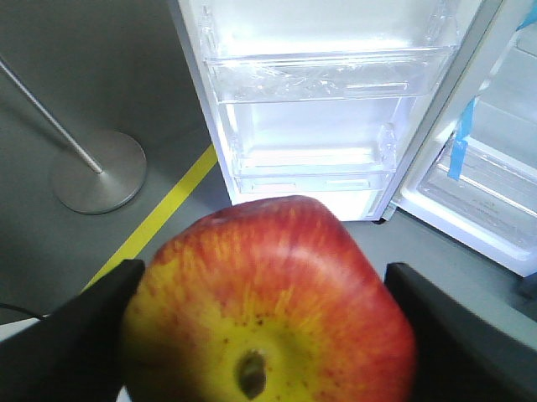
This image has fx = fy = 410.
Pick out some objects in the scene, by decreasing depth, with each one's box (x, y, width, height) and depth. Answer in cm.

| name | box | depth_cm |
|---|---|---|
| metal stanchion post | [0, 54, 147, 160] | 124.3 |
| white open refrigerator | [169, 0, 368, 276] | 66.6 |

